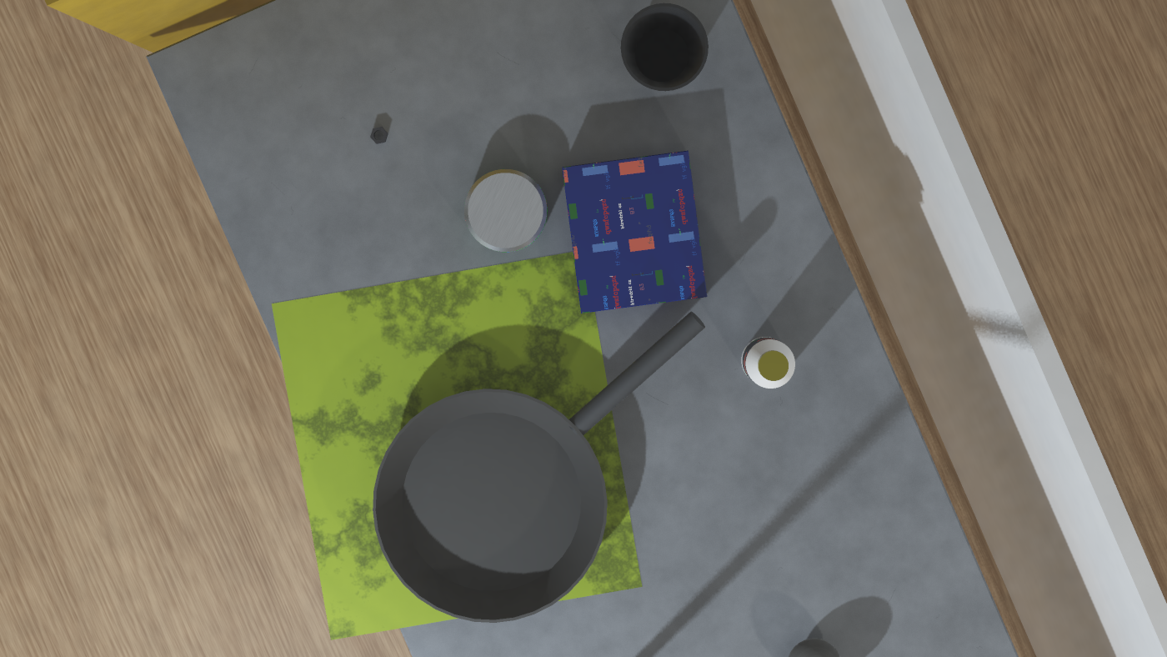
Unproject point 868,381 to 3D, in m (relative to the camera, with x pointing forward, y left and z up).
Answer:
(2.549, -0.296, -0.055)

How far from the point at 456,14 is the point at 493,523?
1.733 ft

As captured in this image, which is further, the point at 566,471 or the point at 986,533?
the point at 986,533

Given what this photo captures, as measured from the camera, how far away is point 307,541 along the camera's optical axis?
133.99 inches

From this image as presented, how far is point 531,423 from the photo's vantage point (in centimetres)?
254.7

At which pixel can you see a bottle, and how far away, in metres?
(768, 362), 2.427 metres

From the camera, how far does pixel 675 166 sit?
250.5cm

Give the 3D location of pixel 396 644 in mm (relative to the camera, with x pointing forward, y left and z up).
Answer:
(3408, 260, -438)

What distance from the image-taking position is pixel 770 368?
242.7 centimetres

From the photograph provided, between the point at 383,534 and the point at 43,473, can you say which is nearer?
the point at 383,534

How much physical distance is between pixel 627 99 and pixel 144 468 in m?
1.163

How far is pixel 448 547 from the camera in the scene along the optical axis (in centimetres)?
255.2

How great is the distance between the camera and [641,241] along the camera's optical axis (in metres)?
2.508

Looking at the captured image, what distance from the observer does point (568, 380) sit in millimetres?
2550

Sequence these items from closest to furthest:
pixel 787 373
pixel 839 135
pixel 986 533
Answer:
pixel 787 373
pixel 839 135
pixel 986 533

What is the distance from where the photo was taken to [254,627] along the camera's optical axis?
11.179 ft

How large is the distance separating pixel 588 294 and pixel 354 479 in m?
0.312

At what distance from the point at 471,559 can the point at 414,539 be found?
0.205ft

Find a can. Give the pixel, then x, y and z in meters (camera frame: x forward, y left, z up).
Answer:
(505, 210), at (2.509, 0.080, 0.121)
